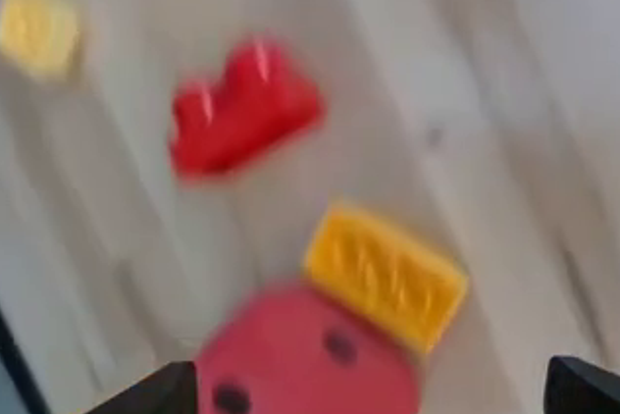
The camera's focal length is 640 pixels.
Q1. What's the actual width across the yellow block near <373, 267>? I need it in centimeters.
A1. 3.9 cm

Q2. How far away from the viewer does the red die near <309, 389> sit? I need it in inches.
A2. 9.0 in

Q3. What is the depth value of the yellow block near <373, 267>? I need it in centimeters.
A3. 26.2 cm

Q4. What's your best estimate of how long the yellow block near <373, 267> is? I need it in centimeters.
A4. 6.5 cm

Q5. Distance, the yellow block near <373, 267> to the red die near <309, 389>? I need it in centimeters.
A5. 6.1 cm

